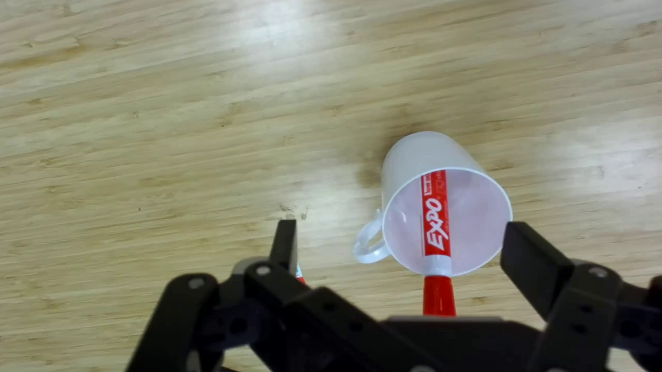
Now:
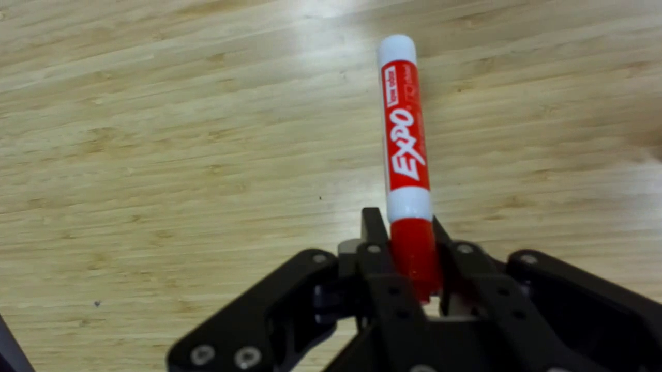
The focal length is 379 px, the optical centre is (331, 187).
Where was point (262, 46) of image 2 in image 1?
[68, 92]
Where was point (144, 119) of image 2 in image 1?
out of view
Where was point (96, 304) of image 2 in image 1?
out of view
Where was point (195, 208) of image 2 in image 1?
[41, 221]
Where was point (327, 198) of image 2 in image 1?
[145, 208]
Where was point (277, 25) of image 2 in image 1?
[77, 77]
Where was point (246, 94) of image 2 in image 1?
[64, 129]
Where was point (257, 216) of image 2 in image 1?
[93, 225]
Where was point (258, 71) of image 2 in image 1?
[70, 112]
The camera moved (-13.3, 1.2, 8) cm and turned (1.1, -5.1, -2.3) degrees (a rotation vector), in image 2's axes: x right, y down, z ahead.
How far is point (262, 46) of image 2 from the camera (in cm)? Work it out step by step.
Same point in image 1: (68, 92)
Lens distortion: small
Corrected for the turn = (68, 92) rotated by (-1.1, 5.1, 2.3) degrees = (120, 95)
Disparity in x = 120 - 262 = -142 px
Pixels from centre = 120 - 331 = -211 px
Depth = (focal length * move right - pixels from centre * move ahead) / disparity = (379 * (-13.3) - (-211) * 8) / (-142) = (-5040.7 - (-1688)) / (-142) = -3352.7 / (-142) = 23.6 cm
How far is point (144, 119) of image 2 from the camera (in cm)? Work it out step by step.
Same point in image 1: out of view, so can't triangulate
Estimated depth ~ 27.3 cm
